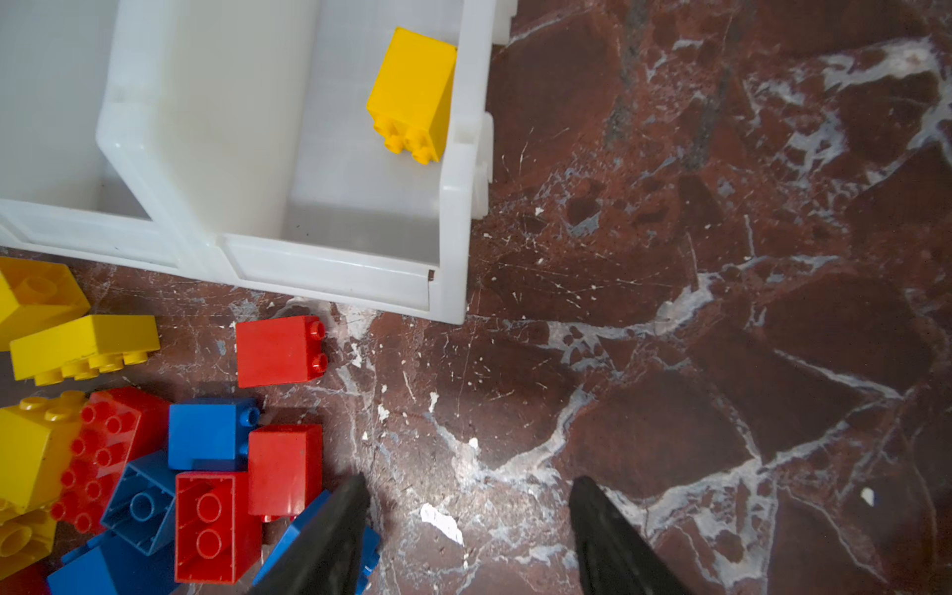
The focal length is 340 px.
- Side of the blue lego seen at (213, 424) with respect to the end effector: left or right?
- My answer: left.
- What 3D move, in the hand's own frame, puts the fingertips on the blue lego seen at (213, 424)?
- Using the gripper's own axes, the move from the fingertips to the blue lego seen at (213, 424) is 0.129m left, 0.046m down and 0.068m forward.
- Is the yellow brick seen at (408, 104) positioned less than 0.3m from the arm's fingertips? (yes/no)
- yes
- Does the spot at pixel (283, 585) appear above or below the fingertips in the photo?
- The spot at pixel (283, 585) appears below the fingertips in the photo.
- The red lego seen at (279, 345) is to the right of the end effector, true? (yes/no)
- no
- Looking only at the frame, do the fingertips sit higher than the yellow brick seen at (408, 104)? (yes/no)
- No.
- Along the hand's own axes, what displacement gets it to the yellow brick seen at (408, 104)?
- It's 0.023m left, 0.093m up and 0.111m forward in the gripper's frame.
